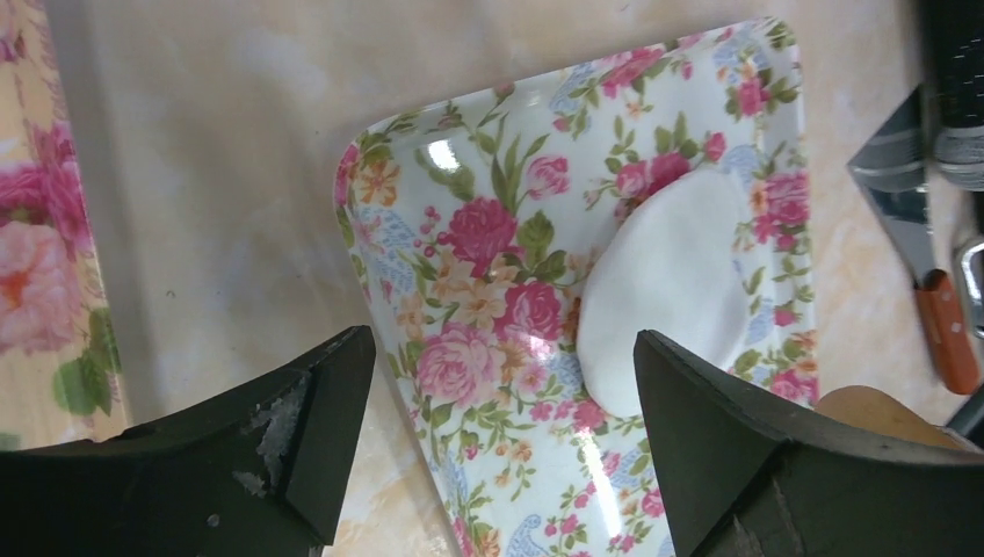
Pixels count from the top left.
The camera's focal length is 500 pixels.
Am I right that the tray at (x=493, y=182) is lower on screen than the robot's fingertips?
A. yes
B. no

B. no

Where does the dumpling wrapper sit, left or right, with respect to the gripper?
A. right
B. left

A. right

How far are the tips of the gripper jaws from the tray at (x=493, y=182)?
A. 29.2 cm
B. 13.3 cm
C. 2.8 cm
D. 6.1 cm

D. 6.1 cm

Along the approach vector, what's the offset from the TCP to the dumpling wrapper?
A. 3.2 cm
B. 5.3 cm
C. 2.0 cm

B. 5.3 cm

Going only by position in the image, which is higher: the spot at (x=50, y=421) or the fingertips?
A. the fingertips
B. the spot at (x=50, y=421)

A. the fingertips

